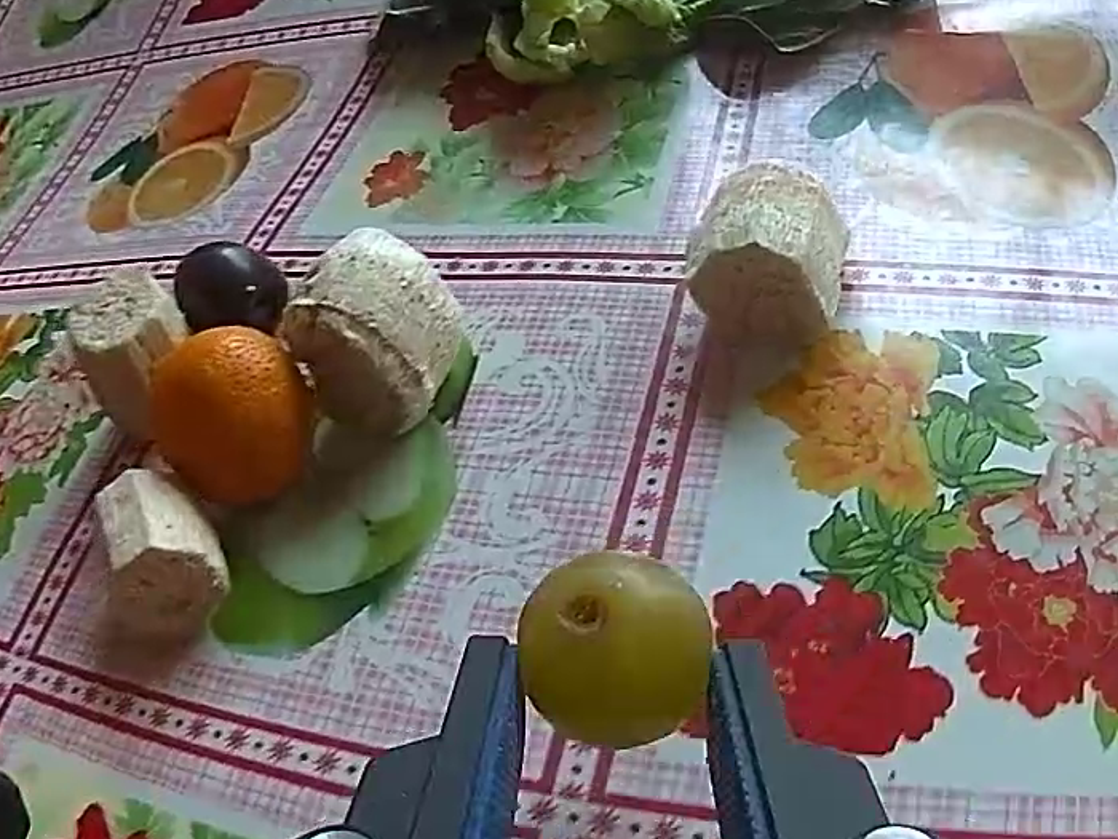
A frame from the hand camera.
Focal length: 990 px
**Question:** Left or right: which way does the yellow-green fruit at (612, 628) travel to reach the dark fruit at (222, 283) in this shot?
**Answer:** left

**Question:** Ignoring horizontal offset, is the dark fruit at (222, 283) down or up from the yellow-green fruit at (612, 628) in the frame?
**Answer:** up

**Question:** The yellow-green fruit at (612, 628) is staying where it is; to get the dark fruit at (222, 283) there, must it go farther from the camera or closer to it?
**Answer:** closer

